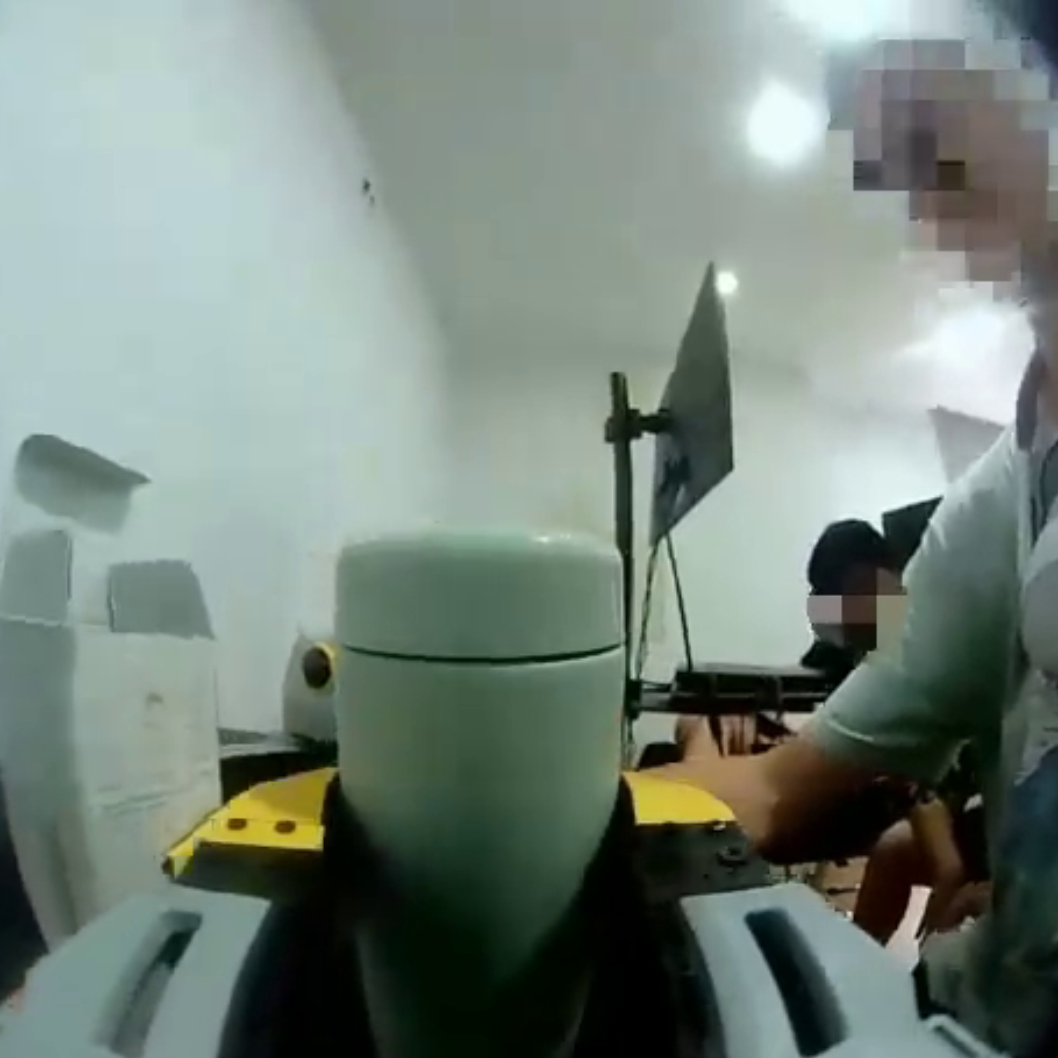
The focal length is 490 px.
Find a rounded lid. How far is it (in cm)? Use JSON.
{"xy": [431, 594], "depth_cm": 7.3}
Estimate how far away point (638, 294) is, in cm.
188.9
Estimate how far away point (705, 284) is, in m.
0.63
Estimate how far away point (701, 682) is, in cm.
63.8
